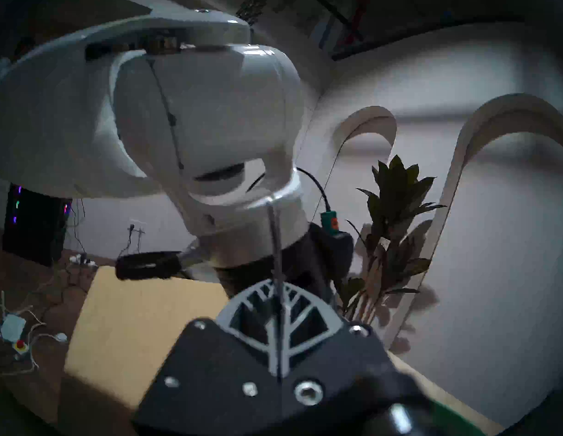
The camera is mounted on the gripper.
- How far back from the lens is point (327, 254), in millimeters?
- ~176 mm
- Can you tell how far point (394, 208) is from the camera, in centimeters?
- ~133.4 cm
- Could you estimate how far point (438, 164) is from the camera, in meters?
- ~1.385 m
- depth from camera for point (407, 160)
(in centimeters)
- ~158.0 cm
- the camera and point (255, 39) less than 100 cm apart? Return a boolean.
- false
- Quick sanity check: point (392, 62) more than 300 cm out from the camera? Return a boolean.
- false
